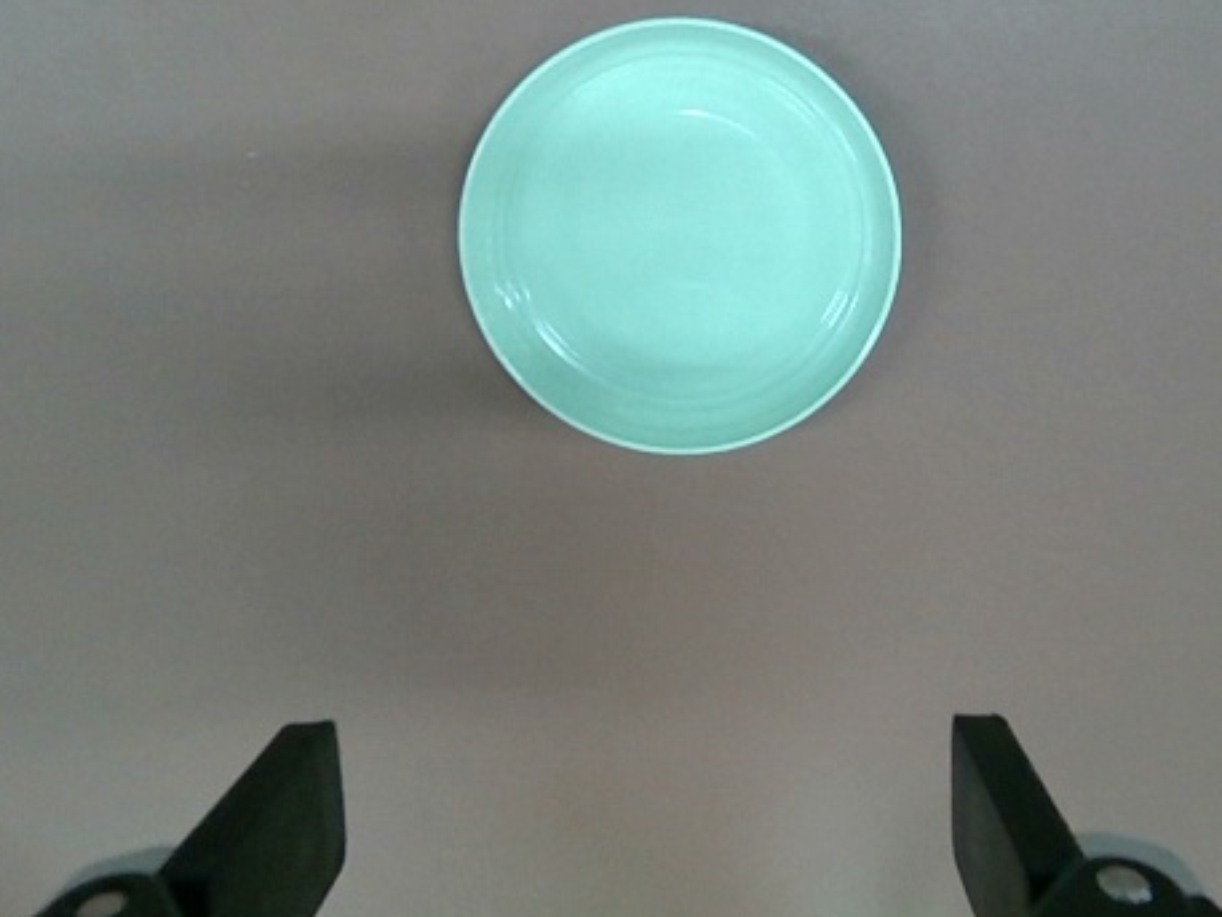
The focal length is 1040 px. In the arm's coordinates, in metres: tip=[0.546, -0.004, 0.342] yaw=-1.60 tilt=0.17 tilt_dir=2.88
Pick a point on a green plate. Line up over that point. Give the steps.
Green plate: at (683, 201)
Spot straight below the gripper: (712, 282)
Gap right in the image ≈ -0.013 m
Gap up in the image ≈ 0.039 m
Image right, in the arm's axes = (cos(yaw), sin(yaw)) = (cos(-1.60), sin(-1.60)) = (-0.029, -1.000)
Image up, in the arm's axes = (-sin(yaw), cos(yaw)) = (1.000, -0.029)
Move = gap right * image right + gap up * image up = -0.013 * (-0.029, -1.000) + 0.039 * (1.000, -0.029) = (0.039, 0.012) m
Goal = tip + move = (0.546, -0.004) + (0.039, 0.012) = (0.585, 0.008) m
Length of the move = sqrt(0.039^2 + 0.012^2) = 0.041 m
Lined up before moving (within 0.02 m)? 0.041 >= 0.02, so no
